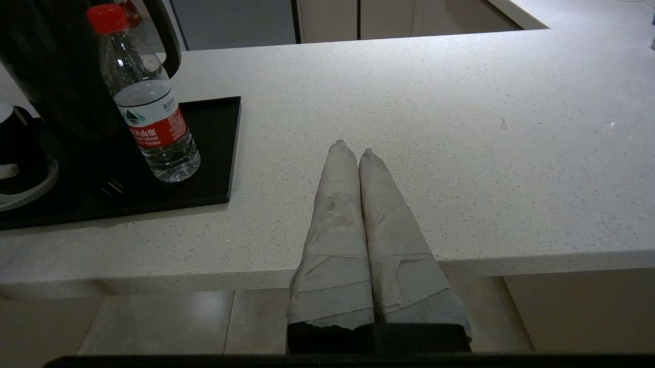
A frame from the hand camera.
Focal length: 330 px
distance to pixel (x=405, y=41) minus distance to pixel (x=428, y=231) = 37.3cm
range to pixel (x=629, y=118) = 50.9cm
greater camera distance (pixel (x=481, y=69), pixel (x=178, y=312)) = pixel (x=178, y=312)
